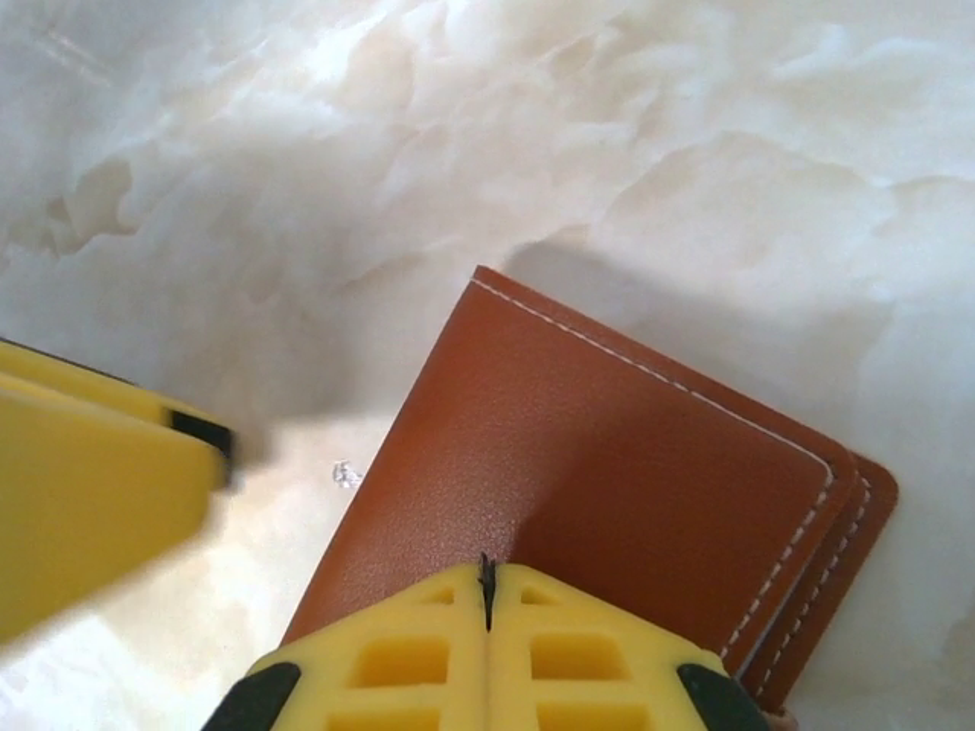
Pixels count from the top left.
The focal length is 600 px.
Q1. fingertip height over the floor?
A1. 0.9 in

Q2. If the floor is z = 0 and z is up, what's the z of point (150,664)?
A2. 0.0 in

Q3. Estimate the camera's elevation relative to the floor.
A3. 4.4 in

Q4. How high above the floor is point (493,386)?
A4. 0.6 in

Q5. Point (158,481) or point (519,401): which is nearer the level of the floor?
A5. point (519,401)

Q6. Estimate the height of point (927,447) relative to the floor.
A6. 0.0 in

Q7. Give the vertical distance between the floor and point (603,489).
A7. 0.7 in

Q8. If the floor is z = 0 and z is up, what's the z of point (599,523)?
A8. 0.7 in

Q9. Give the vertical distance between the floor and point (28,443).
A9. 2.7 in

